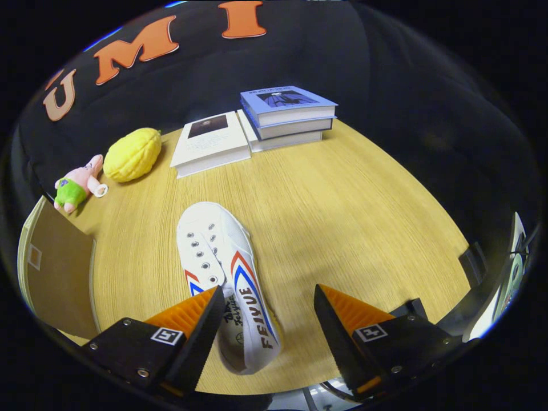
the depth at the white book at 210,142, in metres? Tell me briefly.
=> Approximately 0.366 metres.
the depth at the surface at 291,222, in metres? Tell me briefly.
=> Approximately 0.251 metres.
the depth at the surface at 211,251, in metres? Tell me briefly.
=> Approximately 0.187 metres.
the depth at the white shoe at 226,274, in metres? Tell me briefly.
=> Approximately 0.167 metres.
